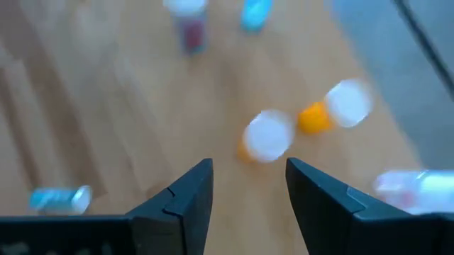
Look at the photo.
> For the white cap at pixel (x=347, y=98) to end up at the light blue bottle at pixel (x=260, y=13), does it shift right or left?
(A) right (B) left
(B)
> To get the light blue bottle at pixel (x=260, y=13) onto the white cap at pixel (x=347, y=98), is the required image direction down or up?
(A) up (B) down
(B)
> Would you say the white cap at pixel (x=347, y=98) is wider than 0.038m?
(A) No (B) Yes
(A)
